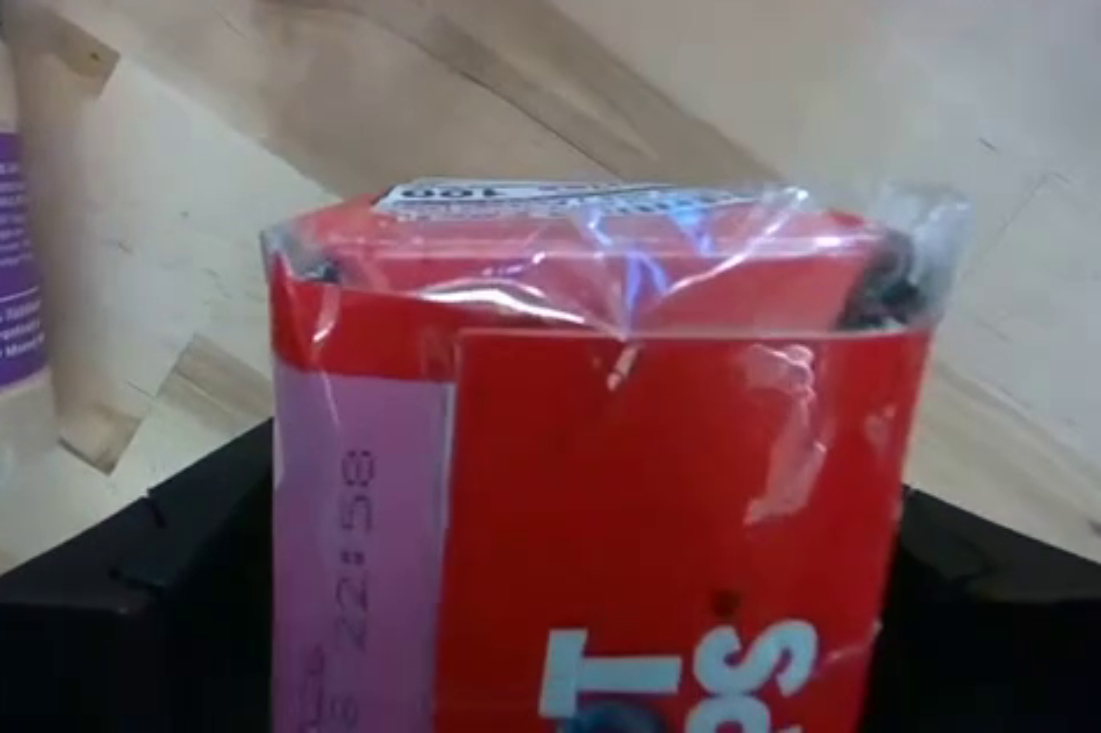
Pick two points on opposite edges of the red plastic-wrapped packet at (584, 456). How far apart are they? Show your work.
Actual span ~ 5.1 cm
Endpoints: (275, 456), (906, 456)
Apparent span = 906 - 275 = 631 px
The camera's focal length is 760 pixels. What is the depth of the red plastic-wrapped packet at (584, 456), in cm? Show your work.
Depth = focal length * actual span / apparent span = 760 * 5.1 / 631 = 6.1 cm
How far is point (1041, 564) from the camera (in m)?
0.060
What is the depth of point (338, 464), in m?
0.060
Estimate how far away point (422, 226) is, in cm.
6.2
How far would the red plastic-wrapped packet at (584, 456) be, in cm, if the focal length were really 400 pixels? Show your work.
Depth = focal length * actual span / apparent span = 400 * 5.1 / 631 = 3.2 cm
